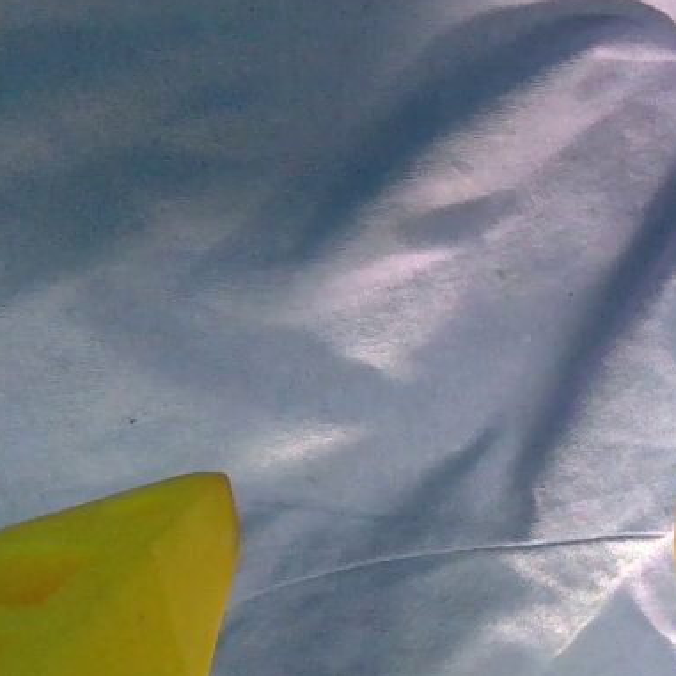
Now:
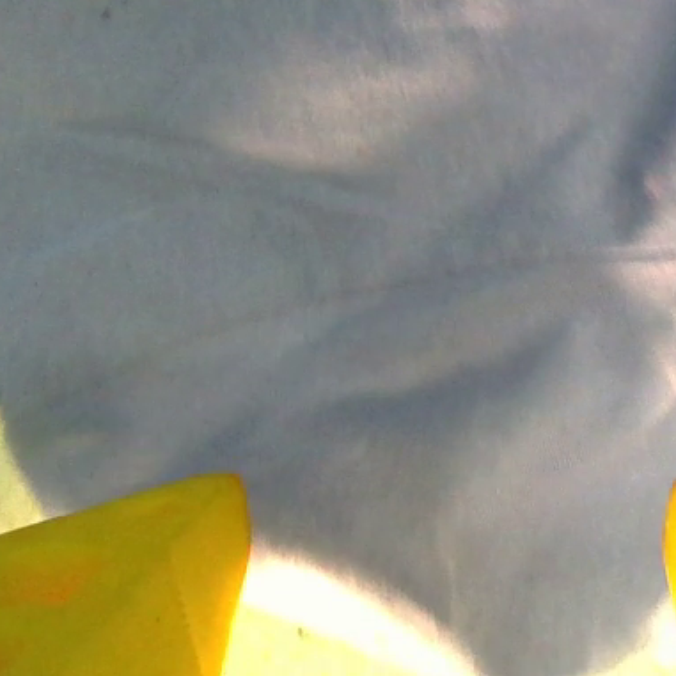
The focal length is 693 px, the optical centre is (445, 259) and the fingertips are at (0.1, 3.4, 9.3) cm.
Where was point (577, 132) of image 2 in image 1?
[481, 443]
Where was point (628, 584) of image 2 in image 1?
out of view
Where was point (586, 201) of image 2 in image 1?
[489, 501]
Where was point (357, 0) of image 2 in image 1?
[304, 385]
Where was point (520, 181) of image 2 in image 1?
[439, 485]
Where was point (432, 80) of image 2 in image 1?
[363, 428]
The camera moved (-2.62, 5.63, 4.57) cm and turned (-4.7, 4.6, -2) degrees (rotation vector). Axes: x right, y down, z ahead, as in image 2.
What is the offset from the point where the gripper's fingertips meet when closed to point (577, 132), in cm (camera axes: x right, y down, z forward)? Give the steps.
In image 1: (481, 443)
Lens distortion: small
With the camera's turn undone = (481, 443) rotated by (4.7, -4.6, 2) degrees = (420, 383)
Shift in y = 383 − 132 = 251 px
Pixels from centre = 383 − 259 = 124 px
Depth = (focal length × move down − pixels from centre × move ahead) / shift = (693 × 5.63 − 124 × 4.57) / 251 = (3901.59 − 566.68) / 251 = 3334.91 / 251 = 13.3 cm
Right of the camera = (x − centre x) × depth / focal length = (577 − 445) × 13.3 / 693 = 2.5 cm
Down from the camera = (y − centre y) × depth / focal length = (132 − 259) × 13.3 / 693 = -2.4 cm
Offset = (right, down, depth) − fingertips = (2.5, -2.4, 13.3) − (0.1, 3.4, 9.3) = (2.4, -5.8, 4.0) cm
Between the fingers? no
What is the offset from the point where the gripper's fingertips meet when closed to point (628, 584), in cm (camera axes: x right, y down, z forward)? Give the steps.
In image 1: out of view, so can't triangulate
Depth ≈ 16.8 cm
Right of the camera = (x − centre x) × depth / focal length = (628 − 445) × 16.8 / 693 = 4.4 cm
Down from the camera = (y − centre y) × depth / focal length = (584 − 259) × 16.8 / 693 = 7.9 cm
Offset = (right, down, depth) − fingertips = (4.4, 7.9, 16.8) − (0.1, 3.4, 9.3) = (4.3, 4.5, 7.5) cm
Between the fingers? no
